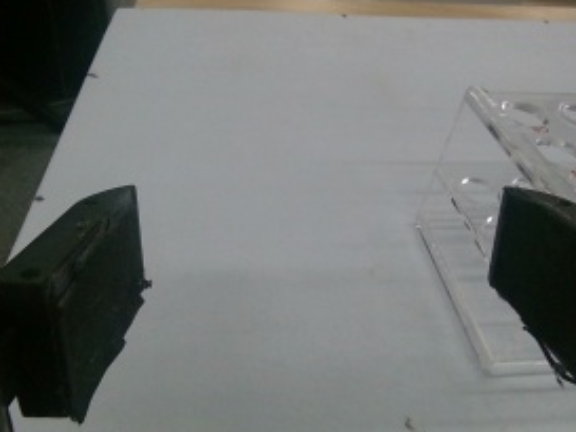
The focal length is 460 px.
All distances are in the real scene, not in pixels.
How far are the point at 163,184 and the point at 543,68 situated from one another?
319mm

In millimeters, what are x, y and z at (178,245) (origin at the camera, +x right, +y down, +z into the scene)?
(-49, 13, 202)

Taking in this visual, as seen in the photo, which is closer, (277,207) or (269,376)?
(269,376)

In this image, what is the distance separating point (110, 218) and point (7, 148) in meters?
1.518

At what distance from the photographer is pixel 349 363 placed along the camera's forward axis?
16.9 centimetres

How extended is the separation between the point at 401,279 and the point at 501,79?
0.748 ft

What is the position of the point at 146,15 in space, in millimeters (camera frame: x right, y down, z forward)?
(-121, -171, 381)

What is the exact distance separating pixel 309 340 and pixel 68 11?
53.44 inches

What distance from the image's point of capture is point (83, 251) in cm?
6.9

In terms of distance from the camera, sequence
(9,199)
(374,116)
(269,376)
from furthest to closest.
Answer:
1. (9,199)
2. (374,116)
3. (269,376)

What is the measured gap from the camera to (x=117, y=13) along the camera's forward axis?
1.243ft

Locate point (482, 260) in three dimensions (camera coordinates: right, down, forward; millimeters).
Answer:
(88, 20, 212)

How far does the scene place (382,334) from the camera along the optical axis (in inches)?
7.07

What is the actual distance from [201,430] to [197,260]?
2.83 inches

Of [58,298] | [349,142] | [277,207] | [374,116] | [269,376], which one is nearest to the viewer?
[58,298]

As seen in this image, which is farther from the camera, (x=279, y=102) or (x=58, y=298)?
(x=279, y=102)

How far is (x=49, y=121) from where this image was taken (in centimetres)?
133.5

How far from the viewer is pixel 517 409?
0.163m

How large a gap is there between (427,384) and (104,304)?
0.130 metres

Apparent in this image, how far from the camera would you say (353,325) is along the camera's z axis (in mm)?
181

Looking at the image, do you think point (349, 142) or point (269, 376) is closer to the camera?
point (269, 376)

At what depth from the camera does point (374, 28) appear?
402mm

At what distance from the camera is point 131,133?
25.9 cm
